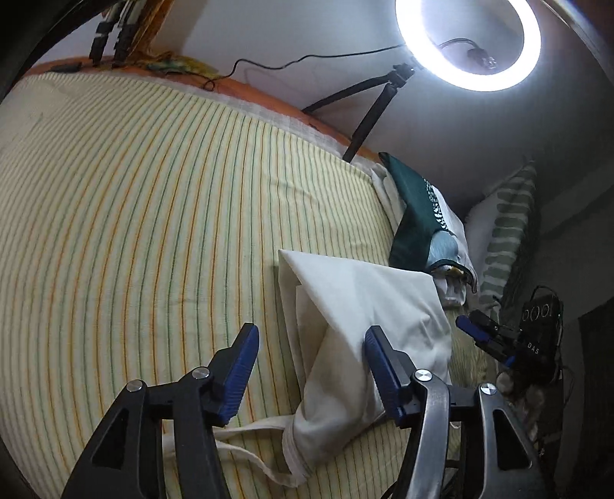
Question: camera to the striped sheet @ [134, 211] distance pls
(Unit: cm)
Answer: 12.6

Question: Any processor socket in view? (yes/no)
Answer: no

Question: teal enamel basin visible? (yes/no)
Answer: no

